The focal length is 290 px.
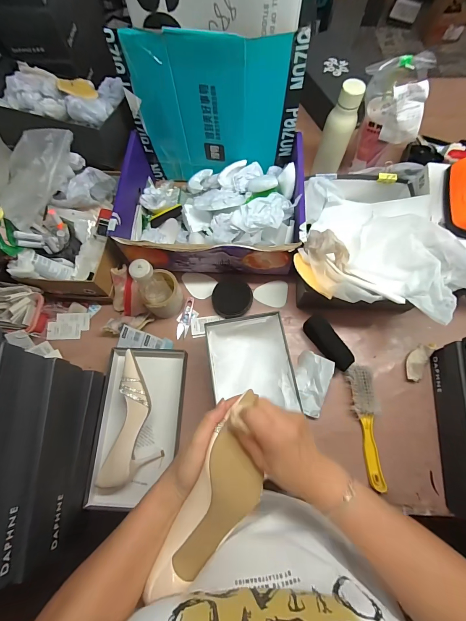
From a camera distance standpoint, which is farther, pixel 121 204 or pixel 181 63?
pixel 121 204

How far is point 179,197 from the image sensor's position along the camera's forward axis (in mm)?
776

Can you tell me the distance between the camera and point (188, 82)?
0.568 metres

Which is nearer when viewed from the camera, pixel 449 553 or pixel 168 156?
pixel 449 553

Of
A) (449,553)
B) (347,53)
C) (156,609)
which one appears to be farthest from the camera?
(347,53)

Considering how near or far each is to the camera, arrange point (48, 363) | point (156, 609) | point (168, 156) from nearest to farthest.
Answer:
point (156, 609) → point (48, 363) → point (168, 156)

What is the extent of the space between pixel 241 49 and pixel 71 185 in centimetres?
45.4

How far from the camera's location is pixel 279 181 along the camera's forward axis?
26.08 inches

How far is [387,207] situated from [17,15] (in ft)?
3.123

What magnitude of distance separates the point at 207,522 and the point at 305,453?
0.131m

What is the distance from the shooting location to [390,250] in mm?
583

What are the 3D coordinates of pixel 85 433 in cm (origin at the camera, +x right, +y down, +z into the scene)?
(-27.6, 23.0, 55.1)

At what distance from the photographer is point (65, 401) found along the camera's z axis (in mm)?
501

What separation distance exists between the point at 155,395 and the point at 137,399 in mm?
64

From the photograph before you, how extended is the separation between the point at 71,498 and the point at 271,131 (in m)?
0.814

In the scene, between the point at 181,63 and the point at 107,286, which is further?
the point at 107,286

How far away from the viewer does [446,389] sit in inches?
22.55

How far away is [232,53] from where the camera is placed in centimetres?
51.2

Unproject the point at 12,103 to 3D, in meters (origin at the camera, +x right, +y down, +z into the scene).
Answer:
(-0.482, -0.455, 0.644)

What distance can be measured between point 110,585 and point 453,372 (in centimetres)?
62.3

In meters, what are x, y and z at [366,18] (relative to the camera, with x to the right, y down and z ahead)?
(0.888, -1.940, 1.953)

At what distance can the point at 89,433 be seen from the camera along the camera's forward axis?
1.836 ft

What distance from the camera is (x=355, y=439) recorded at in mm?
593
